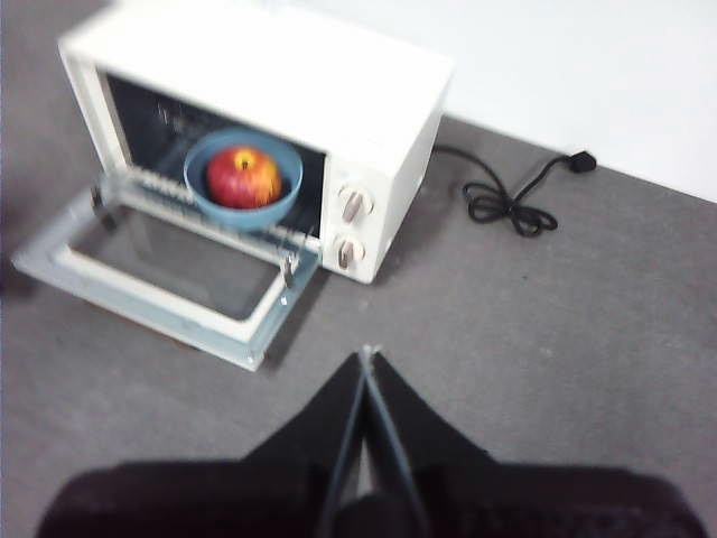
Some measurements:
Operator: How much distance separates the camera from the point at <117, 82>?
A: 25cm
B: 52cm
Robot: B: 52cm
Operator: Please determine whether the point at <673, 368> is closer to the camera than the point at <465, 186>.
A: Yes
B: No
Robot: A: Yes
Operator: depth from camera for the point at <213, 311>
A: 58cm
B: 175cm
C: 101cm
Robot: A: 58cm
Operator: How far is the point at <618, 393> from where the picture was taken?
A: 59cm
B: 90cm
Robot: A: 59cm
